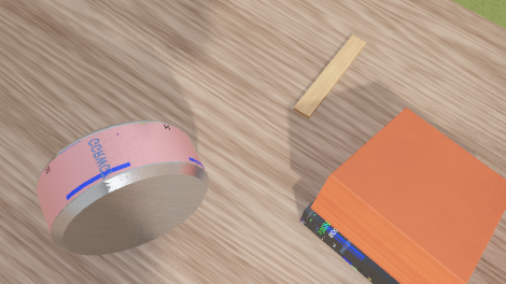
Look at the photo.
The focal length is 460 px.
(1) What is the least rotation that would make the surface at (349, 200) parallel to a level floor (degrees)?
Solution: 73 deg
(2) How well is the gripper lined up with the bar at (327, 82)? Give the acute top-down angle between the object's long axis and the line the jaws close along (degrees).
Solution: 59 deg
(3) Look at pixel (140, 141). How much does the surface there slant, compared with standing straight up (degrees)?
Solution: 71 deg
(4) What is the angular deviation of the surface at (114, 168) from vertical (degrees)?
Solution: 87 deg
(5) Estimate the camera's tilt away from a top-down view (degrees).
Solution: 32 deg
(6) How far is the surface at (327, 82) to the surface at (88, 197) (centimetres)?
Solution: 21 centimetres
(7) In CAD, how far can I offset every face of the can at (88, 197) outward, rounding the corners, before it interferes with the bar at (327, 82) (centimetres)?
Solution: 10 centimetres
